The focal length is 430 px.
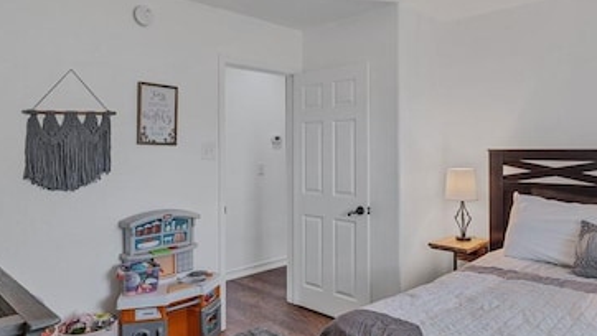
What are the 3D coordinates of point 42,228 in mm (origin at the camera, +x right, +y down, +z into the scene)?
(-1456, 338, 2412)

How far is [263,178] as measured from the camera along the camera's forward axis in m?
4.97

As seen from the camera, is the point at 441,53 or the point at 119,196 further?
the point at 441,53

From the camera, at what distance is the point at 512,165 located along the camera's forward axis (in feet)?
10.8

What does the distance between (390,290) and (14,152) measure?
2.59 metres

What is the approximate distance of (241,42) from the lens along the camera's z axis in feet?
11.0

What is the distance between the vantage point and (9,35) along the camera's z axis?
7.41 feet

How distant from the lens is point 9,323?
1.15m

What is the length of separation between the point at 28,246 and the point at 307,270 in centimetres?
212

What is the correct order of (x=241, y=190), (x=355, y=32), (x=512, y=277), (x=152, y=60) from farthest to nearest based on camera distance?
(x=241, y=190)
(x=355, y=32)
(x=152, y=60)
(x=512, y=277)

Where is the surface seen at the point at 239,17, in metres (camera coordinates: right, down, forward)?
(-0.46, -1.18, 3.32)

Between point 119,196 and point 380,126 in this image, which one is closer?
point 119,196

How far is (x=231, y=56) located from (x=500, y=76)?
2.08 m

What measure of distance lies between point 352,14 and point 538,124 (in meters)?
1.60

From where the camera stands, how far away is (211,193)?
3.22 metres

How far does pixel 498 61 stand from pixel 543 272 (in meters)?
1.68

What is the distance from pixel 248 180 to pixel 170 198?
1.86 metres

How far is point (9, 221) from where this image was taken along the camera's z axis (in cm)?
229

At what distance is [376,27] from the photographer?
324 cm

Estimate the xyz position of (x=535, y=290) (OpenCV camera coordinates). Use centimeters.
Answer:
(112, 58, 214)

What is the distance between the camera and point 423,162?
3.41 m

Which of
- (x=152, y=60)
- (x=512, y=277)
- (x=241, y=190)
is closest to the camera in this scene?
(x=512, y=277)

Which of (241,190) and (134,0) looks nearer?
(134,0)
